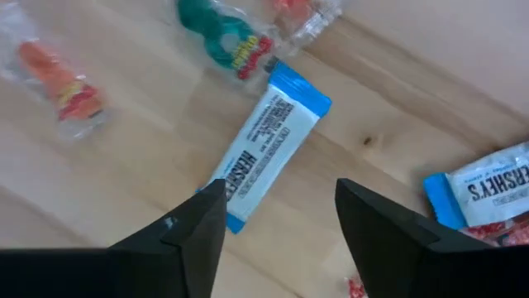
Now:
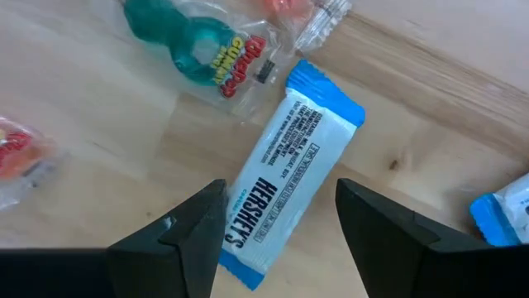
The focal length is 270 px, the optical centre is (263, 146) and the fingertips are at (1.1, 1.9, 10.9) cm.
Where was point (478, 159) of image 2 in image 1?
[439, 144]
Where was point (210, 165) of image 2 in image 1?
[221, 124]
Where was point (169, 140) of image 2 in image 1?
[194, 103]
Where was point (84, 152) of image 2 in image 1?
[132, 107]
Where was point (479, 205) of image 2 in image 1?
[432, 181]
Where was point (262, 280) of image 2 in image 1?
[243, 226]
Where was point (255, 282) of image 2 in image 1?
[238, 228]
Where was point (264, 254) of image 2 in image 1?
[245, 207]
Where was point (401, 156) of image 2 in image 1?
[374, 134]
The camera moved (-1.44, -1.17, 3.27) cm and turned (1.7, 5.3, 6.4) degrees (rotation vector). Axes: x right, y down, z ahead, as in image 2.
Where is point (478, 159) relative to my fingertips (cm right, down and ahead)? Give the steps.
Same point in image 1: (439, 144)
Lens distortion: small
Without the rotation = (439, 144) rotated by (-1.7, -5.3, -6.4) degrees = (404, 135)
Disparity in x = 404 - 478 = -74 px
Pixels from centre = 404 - 263 = 141 px
Depth = (focal length * move right - pixels from centre * move ahead) / disparity = (270 * (-1.44) - 141 * 3.27) / (-74) = (-388.8 - 461.07) / (-74) = -849.87 / (-74) = 11.5 cm
Right of the camera = (x - centre x) * depth / focal length = (478 - 263) * 11.5 / 270 = 9.2 cm
Down from the camera = (y - centre y) * depth / focal length = (159 - 146) * 11.5 / 270 = 0.6 cm
Offset = (right, down, depth) - fingertips = (9.2, 0.6, 11.5) - (1.1, 1.9, 10.9) = (8.1, -1.3, 0.6) cm
Would closing now pinch that exact spot? no
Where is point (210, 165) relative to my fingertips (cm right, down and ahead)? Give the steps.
Same point in image 1: (221, 124)
Lens distortion: small
Without the rotation = (221, 124) rotated by (-1.7, -5.3, -6.4) degrees = (193, 138)
Disparity in y = 138 - 165 = -27 px
Pixels from centre = 138 - 146 = -8 px
Depth = (focal length * move down - pixels from centre * move ahead) / disparity = (270 * (-1.17) - (-8) * 3.27) / (-27) = (-315.9 - (-26.16)) / (-27) = -289.74 / (-27) = 10.7 cm
Right of the camera = (x - centre x) * depth / focal length = (210 - 263) * 10.7 / 270 = -2.1 cm
Down from the camera = (y - centre y) * depth / focal length = (165 - 146) * 10.7 / 270 = 0.8 cm
Offset = (right, down, depth) - fingertips = (-2.1, 0.8, 10.7) - (1.1, 1.9, 10.9) = (-3.2, -1.1, -0.2) cm
Would closing now pinch that exact spot? maybe
